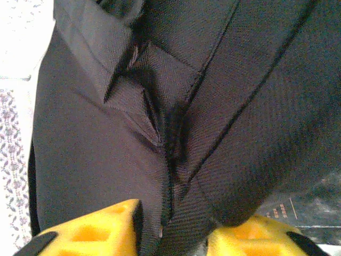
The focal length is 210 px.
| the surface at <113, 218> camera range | 7.3 centimetres |
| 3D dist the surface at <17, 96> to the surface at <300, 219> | 89.7 centimetres |
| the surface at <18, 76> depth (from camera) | 73.8 centimetres |
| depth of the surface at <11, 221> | 65.8 centimetres |
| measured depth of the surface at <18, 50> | 60.4 centimetres |
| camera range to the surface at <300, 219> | 18.1 centimetres |
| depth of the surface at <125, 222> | 7.1 centimetres |
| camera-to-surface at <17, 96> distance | 74.8 centimetres |
